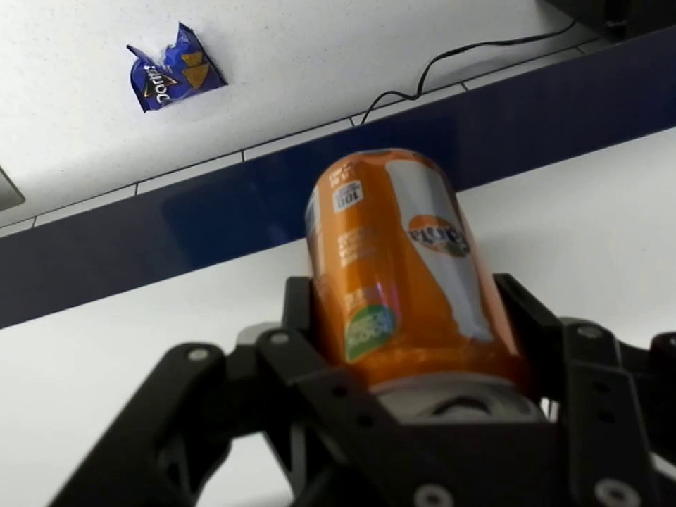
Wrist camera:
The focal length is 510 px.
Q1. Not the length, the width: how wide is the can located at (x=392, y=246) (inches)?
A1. 1.9 inches

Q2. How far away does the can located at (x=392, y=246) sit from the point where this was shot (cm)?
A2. 14.1 centimetres

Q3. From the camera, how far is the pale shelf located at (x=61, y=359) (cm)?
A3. 24.4 centimetres

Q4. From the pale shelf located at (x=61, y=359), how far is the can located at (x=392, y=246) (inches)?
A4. 7.1 inches

